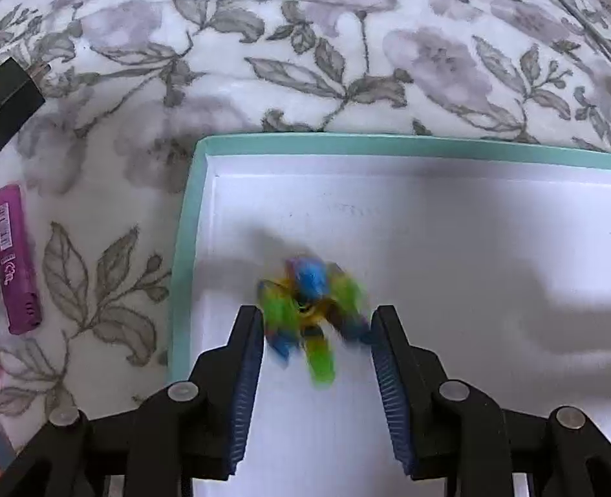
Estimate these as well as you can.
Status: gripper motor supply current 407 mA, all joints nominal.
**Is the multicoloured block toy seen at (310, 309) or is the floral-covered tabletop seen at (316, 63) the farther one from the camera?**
The floral-covered tabletop

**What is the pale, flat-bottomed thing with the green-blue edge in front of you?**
It looks like a shallow white tray with a teal rim.

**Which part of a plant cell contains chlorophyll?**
The chloroplast

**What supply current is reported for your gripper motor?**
The reported gripper motor supply current is 407 mA.

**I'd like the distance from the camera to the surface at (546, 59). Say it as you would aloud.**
Twenty-two centimetres

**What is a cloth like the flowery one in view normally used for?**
Covering a surface

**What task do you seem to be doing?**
Picking up or placing a colourful toy

